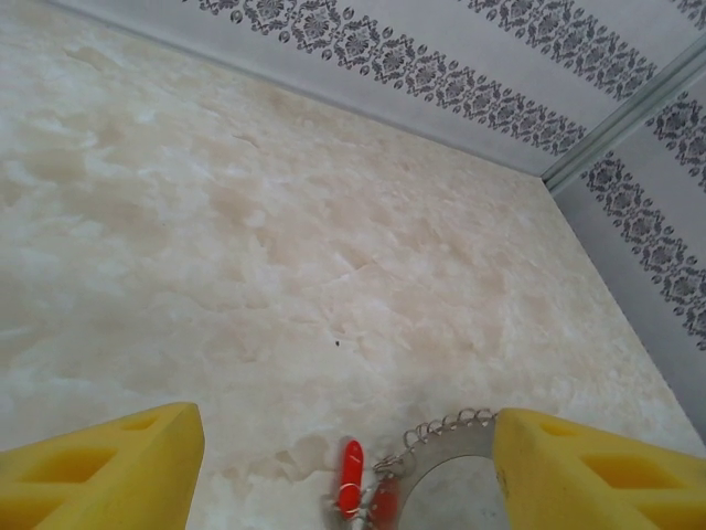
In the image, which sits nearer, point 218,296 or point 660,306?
point 218,296

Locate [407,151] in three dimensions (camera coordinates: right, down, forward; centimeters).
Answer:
(8.7, -16.3, 60.7)

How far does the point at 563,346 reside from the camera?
0.533m

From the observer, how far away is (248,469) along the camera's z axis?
268mm

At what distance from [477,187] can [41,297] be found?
0.571 meters

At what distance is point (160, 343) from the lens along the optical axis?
11.16 inches

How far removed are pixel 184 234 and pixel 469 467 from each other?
297 millimetres

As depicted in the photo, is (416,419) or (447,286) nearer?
(416,419)

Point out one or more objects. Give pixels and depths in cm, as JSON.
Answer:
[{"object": "red key", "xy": [351, 478], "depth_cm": 28.8}]

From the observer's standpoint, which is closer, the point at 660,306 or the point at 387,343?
the point at 387,343

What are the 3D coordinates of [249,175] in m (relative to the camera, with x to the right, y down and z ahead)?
(-0.092, -0.090, 0.418)

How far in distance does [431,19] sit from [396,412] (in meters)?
0.483

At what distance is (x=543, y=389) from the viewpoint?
18.26 inches

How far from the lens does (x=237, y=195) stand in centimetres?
39.3

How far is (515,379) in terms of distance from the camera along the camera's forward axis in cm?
44.9

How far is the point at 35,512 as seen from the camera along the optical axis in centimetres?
5.9

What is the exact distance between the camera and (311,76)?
57.0 centimetres

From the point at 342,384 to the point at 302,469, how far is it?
7.3cm
